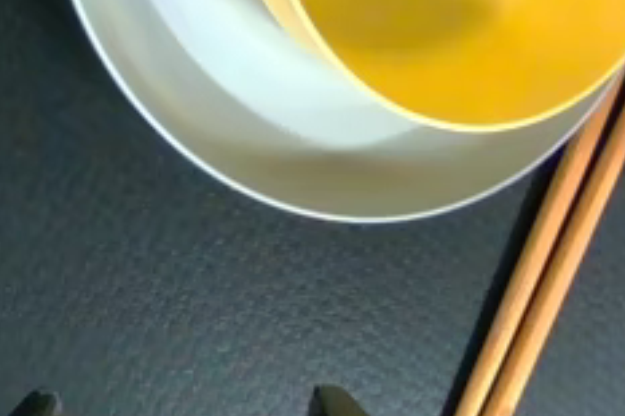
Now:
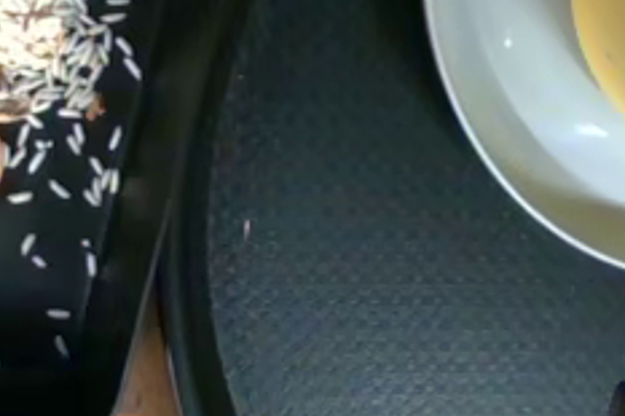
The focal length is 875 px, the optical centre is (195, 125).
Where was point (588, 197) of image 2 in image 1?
[310, 151]
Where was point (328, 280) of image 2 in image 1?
[58, 308]
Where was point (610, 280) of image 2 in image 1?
[351, 230]
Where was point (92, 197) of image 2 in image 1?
out of view
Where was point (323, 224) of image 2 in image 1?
[36, 252]
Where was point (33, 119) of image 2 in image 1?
out of view
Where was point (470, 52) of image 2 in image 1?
[148, 32]
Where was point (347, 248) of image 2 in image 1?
[70, 270]
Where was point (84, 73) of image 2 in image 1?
out of view
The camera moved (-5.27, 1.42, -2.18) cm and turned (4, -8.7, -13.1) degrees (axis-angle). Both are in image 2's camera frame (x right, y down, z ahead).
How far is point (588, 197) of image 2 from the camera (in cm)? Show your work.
In image 1: (310, 151)
Lens distortion: small
With the camera's turn undone = (310, 151) rotated by (-4, 8.7, 13.1) degrees = (432, 256)
Shift in x = 432 - 588 = -156 px
Pixels from centre = 432 - 195 = 237 px
Depth = (focal length · move right - pixels from centre · move ahead) / shift = (875 · (-5.27) - 237 · (-2.18)) / (-156) = (-4611.25 - (-516.66)) / (-156) = -4094.59 / (-156) = 26.2 cm
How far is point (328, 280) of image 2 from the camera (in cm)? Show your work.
In image 1: (58, 308)
Lens distortion: small
With the camera's turn undone = (58, 308) rotated by (-4, 8.7, 13.1) degrees = (145, 348)
Shift in x = 145 - 328 = -183 px
Pixels from centre = 145 - 195 = -50 px
Depth = (focal length · move right - pixels from centre · move ahead) / shift = (875 · (-5.27) - (-50) · (-2.18)) / (-183) = (-4611.25 - 109) / (-183) = -4720.25 / (-183) = 25.8 cm
